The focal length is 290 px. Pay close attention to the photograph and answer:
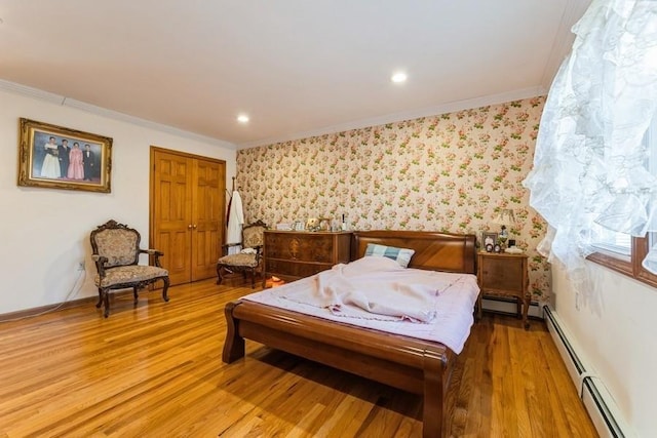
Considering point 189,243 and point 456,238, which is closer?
point 456,238

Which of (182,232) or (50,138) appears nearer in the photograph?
(50,138)

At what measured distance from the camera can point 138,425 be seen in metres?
1.53

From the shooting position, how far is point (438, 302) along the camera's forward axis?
214 centimetres

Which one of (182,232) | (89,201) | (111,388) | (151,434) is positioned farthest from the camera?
(182,232)

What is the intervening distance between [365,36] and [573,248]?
1.98 m

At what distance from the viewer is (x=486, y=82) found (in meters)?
2.96

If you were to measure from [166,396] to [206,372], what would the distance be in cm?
30

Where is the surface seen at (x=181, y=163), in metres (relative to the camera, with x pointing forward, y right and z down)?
(4.65, -2.36, -0.89)

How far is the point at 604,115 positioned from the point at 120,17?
111 inches

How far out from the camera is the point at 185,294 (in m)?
4.04

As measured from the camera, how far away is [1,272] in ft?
9.96

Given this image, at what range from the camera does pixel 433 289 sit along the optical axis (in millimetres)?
2340

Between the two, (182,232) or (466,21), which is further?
(182,232)

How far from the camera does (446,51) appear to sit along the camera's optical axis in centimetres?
241

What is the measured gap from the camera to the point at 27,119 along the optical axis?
3146mm

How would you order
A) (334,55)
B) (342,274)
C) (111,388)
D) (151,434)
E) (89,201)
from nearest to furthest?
(151,434) < (111,388) < (334,55) < (342,274) < (89,201)

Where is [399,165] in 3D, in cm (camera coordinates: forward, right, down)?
(391, 96, -72)

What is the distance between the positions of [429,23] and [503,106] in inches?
69.4

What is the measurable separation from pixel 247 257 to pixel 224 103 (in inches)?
88.5

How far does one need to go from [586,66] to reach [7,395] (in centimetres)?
359

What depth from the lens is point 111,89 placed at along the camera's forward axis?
124 inches

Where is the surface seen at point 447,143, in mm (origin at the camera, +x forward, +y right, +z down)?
(3592, 1467, -940)
